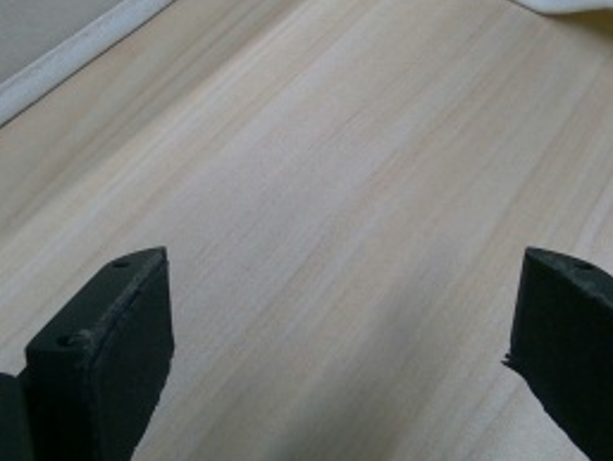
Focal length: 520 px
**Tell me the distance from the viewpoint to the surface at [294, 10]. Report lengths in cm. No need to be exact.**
It's about 20 centimeters away.

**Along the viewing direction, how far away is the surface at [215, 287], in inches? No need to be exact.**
Its depth is about 6 inches.

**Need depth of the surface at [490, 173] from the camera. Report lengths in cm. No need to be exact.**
Around 17 centimeters.

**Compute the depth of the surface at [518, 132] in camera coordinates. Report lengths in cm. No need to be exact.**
18 centimeters from the camera.

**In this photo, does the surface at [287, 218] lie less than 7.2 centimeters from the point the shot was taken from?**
no

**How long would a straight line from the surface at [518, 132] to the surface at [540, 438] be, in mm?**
That's roughly 99 millimeters.

